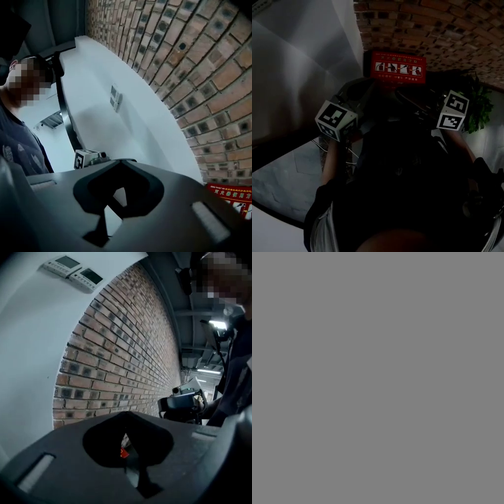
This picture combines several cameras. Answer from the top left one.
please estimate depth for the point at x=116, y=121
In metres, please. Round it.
Close to 0.50 metres.
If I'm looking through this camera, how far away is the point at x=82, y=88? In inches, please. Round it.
Around 20 inches.
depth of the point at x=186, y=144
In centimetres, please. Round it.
Close to 34 centimetres.
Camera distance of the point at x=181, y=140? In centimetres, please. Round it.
Around 35 centimetres.
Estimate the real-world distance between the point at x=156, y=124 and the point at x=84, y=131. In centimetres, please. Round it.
I'd say 43 centimetres.
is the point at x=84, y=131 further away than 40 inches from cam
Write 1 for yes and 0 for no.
0
